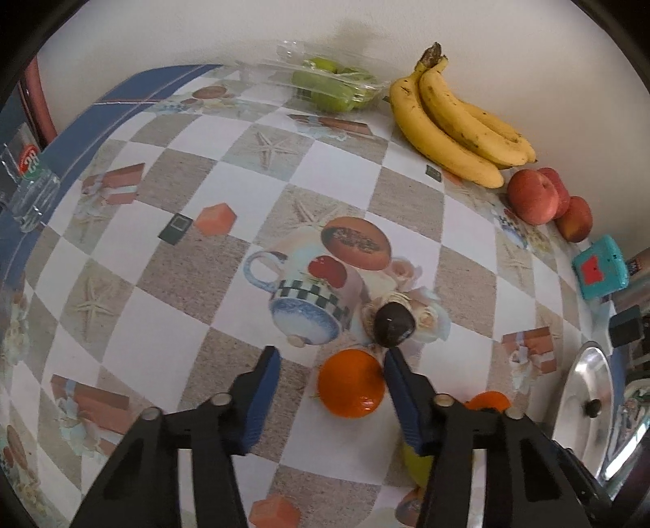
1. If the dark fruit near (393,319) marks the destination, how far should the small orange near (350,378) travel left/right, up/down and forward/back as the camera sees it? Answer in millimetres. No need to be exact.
right 27, up 24, forward 26
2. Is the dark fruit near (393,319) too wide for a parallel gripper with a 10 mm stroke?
Yes.
